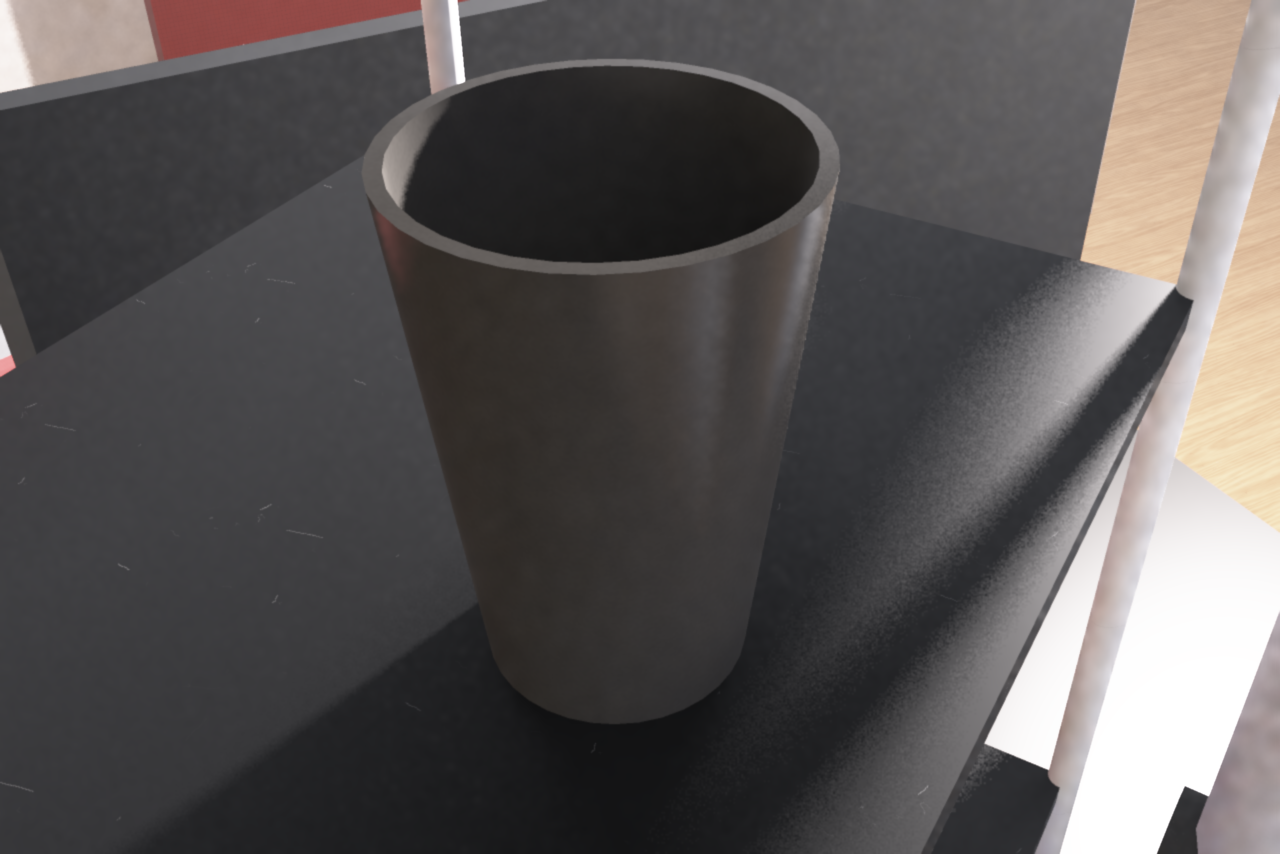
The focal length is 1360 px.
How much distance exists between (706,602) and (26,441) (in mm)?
180

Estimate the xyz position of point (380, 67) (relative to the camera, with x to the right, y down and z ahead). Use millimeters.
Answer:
(-127, -177, 668)

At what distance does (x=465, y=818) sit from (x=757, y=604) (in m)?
0.074

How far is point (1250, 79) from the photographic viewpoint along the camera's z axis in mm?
324

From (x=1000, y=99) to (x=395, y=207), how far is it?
2.505 feet

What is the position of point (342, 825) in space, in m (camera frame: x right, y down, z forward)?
(-0.051, 0.068, 0.232)

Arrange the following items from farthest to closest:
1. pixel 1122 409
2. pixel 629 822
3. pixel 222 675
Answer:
1. pixel 1122 409
2. pixel 222 675
3. pixel 629 822

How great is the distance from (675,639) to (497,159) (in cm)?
8.9

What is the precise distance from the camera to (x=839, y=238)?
0.390 meters

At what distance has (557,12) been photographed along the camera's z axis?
698 millimetres

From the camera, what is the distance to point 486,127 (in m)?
0.232

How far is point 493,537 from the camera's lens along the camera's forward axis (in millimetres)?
224

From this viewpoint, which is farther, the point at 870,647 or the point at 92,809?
the point at 870,647

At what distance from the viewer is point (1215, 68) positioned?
12.360 ft

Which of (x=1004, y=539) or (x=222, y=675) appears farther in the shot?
(x=1004, y=539)

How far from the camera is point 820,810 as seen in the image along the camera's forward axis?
0.234 metres

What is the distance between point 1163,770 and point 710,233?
2.046ft

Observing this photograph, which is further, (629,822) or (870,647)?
(870,647)

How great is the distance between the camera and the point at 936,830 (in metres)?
0.235

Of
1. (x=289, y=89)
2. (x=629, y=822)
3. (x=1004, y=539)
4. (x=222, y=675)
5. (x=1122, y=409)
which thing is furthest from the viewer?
(x=289, y=89)

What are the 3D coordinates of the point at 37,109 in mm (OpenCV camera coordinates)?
(-266, -140, 601)

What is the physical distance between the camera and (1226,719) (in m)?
0.782

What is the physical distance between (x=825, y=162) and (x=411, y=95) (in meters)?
0.517
